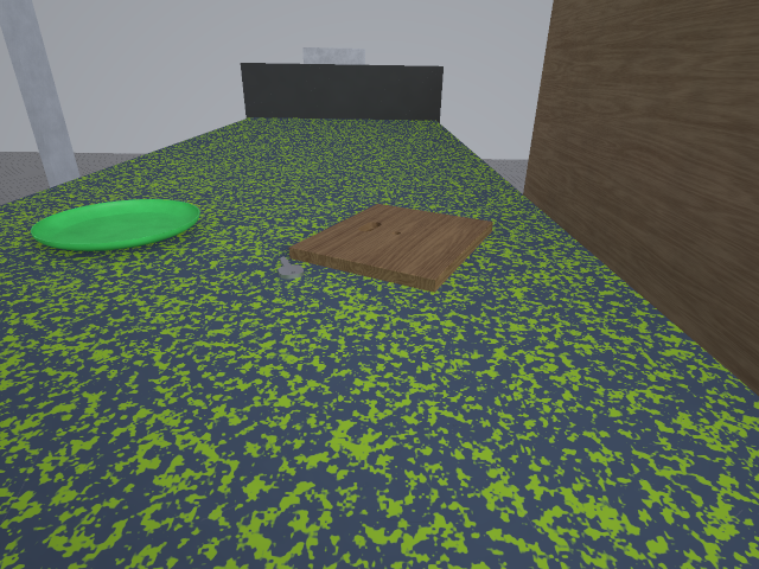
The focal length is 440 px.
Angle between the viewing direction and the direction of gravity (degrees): 64
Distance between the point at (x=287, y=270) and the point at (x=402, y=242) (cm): 10.4
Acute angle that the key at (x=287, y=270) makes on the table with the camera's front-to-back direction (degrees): 23
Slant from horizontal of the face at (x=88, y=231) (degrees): 0
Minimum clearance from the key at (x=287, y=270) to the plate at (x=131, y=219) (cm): 10.7
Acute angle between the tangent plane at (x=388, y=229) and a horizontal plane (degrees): 1
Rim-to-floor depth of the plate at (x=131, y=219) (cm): 1.1
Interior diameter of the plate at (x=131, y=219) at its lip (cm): 14.0
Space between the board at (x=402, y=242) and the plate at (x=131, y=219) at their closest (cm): 11.1
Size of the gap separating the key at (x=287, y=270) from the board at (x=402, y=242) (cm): 0.5
